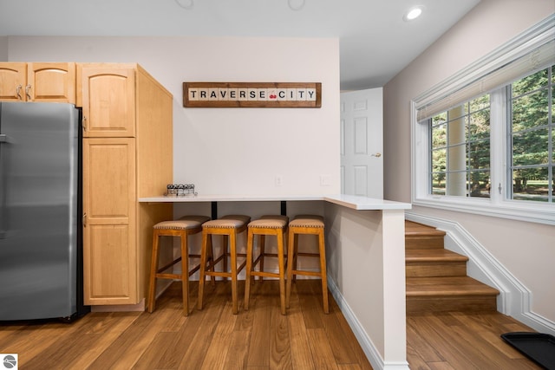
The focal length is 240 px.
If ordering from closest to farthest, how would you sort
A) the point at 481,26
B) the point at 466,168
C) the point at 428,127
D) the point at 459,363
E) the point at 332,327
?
the point at 459,363, the point at 332,327, the point at 481,26, the point at 466,168, the point at 428,127

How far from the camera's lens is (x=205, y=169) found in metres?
2.62

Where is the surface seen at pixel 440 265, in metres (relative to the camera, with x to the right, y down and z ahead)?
(1.53, 0.75, 2.24)

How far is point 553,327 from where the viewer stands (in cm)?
156

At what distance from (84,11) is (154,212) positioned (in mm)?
1947

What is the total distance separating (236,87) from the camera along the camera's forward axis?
258 centimetres

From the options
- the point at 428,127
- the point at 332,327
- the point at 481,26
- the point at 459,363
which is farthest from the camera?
the point at 428,127

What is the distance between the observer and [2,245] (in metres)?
1.72

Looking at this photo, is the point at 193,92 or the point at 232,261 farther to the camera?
the point at 193,92

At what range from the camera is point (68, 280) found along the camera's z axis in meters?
1.78

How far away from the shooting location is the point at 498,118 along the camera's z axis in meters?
2.09

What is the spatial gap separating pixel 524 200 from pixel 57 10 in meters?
4.33

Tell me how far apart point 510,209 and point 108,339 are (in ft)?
10.1

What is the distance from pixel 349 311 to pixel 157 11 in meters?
3.03

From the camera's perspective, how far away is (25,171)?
173 cm

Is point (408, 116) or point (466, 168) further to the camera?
point (408, 116)

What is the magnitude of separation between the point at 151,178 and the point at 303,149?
5.03 feet

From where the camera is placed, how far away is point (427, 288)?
79.0 inches

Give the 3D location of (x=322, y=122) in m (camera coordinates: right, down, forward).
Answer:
(0.49, -0.68, 2.62)

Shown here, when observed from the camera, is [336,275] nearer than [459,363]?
No

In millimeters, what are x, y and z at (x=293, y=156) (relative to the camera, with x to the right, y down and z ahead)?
(176, -314, 2635)

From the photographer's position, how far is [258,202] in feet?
8.77

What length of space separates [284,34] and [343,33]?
0.63 meters
